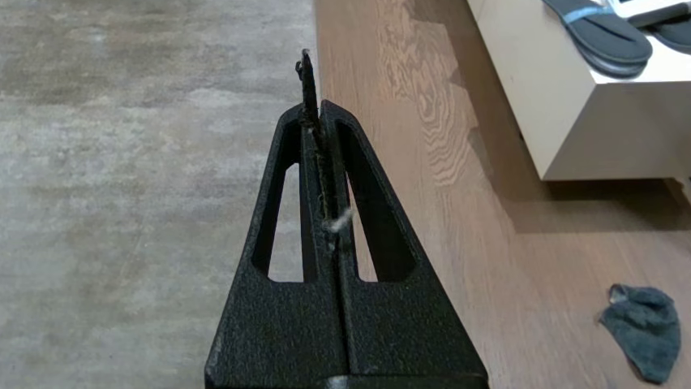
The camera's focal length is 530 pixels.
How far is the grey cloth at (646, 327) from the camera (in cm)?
98.7
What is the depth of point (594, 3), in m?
1.01
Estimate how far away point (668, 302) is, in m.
1.01
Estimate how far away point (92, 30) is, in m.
1.71
